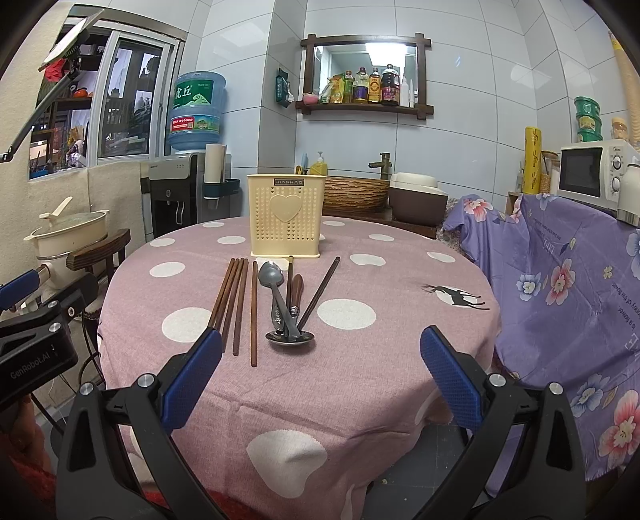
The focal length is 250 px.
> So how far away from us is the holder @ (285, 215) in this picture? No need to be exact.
43 cm
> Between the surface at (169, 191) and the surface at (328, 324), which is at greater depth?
The surface at (169, 191)
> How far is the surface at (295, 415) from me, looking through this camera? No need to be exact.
16 cm
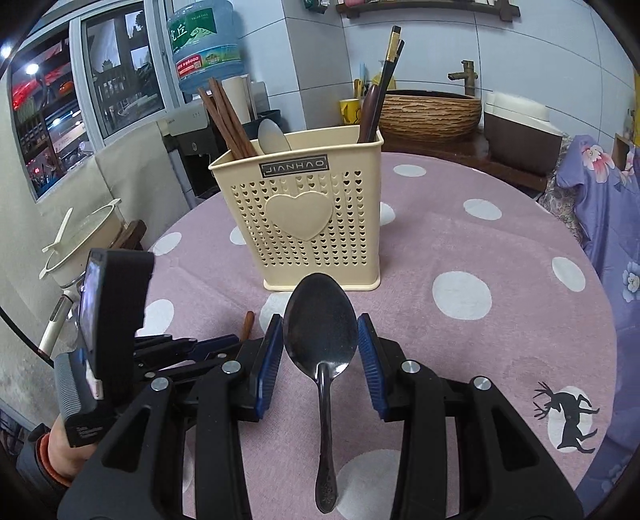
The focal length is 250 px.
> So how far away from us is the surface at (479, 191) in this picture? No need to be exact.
38 cm
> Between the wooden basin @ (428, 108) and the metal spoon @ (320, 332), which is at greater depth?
The wooden basin
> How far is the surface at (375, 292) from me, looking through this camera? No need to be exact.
25 cm
